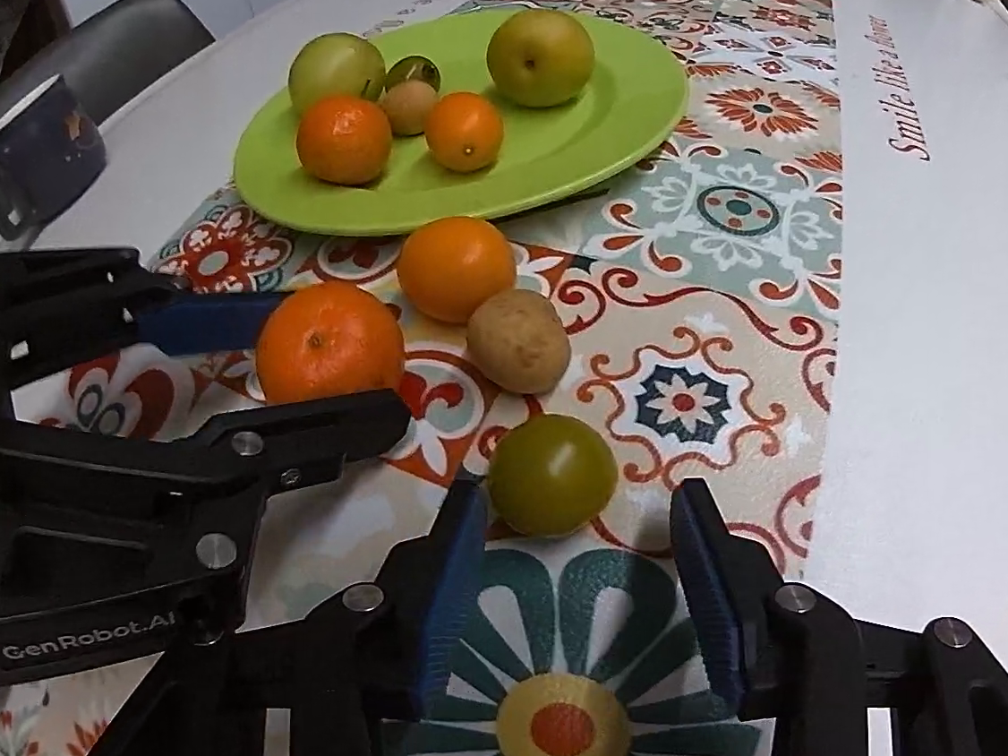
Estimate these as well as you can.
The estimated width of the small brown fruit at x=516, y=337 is 0.024 meters.
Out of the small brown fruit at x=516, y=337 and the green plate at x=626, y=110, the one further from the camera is the green plate.
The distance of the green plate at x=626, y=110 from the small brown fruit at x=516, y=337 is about 0.134 meters.
